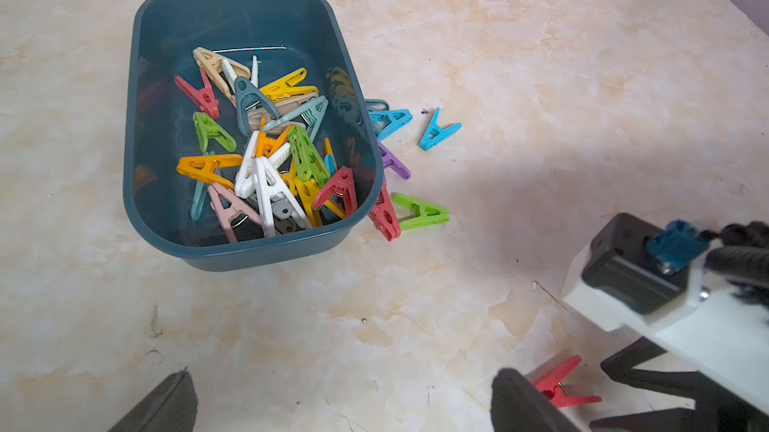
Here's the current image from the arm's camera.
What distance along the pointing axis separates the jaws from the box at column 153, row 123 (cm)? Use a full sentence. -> The box at column 153, row 123 lies ahead of the gripper tips, along the gripper axis, by 19.7 centimeters.
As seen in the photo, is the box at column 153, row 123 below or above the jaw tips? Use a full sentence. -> The box at column 153, row 123 appears above the jaw tips in the photo.
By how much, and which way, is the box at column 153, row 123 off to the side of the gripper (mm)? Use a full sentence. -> The sideways correction needed to align the end effector with the box at column 153, row 123 is 137 millimeters left.
